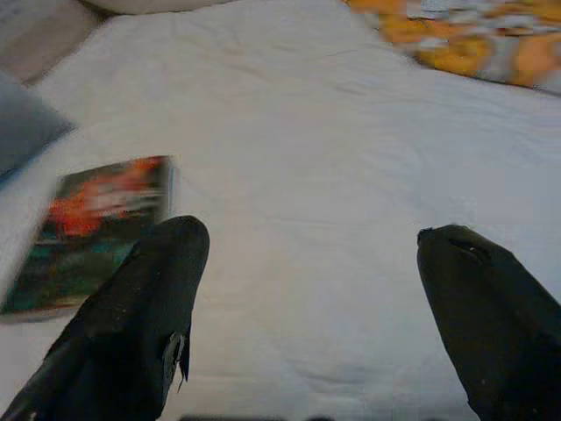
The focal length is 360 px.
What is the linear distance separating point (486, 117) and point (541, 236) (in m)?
0.20

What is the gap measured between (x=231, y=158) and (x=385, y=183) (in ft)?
0.62

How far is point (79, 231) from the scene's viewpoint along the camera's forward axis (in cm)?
37.1

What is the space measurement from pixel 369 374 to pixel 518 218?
0.21 m

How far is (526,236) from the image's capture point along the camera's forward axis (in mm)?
332

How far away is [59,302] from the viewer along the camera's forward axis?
0.31 meters

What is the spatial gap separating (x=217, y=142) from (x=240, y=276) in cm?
22.4

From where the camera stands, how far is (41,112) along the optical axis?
1.684ft

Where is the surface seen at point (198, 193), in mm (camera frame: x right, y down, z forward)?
(-96, -21, 406)

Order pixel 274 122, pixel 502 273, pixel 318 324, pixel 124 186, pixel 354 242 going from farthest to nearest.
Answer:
1. pixel 274 122
2. pixel 124 186
3. pixel 354 242
4. pixel 318 324
5. pixel 502 273

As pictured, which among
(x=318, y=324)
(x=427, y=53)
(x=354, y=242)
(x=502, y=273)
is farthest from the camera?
(x=427, y=53)

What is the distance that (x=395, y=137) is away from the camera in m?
0.46

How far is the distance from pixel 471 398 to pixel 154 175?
41.0cm

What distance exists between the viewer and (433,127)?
0.47 m

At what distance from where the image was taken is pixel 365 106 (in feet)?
1.70

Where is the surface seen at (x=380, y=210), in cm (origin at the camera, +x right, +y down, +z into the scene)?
(10.0, -0.2, 36.7)

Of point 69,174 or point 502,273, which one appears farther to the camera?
point 69,174

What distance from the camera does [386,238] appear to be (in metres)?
0.34

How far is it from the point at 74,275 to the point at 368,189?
30.4cm

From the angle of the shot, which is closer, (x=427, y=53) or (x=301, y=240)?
(x=301, y=240)

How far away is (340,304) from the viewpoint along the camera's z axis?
11.87 inches

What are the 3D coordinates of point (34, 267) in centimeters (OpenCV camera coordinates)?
(-23.9, 5.3, 34.2)
